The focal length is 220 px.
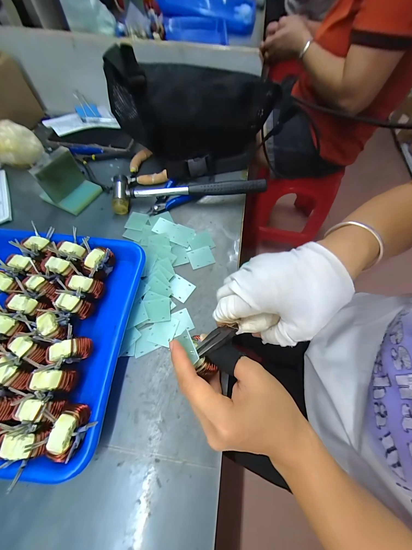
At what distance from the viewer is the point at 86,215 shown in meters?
0.358

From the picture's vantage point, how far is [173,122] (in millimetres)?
387

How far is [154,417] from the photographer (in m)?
0.227

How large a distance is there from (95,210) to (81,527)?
0.381 m

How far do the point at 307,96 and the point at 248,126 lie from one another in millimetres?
491

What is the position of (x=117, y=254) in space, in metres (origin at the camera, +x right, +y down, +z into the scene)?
(-0.118, -0.027, 0.290)

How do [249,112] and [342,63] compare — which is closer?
[249,112]

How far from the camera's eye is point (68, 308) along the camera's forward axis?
0.787 feet

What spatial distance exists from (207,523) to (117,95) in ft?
1.725

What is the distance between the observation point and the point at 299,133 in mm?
745

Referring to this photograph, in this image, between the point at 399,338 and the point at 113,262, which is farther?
the point at 113,262

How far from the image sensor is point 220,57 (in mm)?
408

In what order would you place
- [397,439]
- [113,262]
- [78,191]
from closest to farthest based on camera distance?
[397,439] → [113,262] → [78,191]

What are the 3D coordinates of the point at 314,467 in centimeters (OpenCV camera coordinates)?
(8.7, 15.4, 17.4)

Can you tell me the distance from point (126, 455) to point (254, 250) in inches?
43.44

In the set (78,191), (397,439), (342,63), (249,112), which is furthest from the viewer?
(342,63)

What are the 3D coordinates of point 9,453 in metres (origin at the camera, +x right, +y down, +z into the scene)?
(-0.164, 0.149, 0.181)

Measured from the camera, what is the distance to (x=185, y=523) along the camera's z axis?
0.626 feet

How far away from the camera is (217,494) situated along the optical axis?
0.198m

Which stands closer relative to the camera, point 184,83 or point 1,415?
point 1,415

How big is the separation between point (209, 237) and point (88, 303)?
187 millimetres

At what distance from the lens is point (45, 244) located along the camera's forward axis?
28.2cm

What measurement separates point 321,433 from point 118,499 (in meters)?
0.264
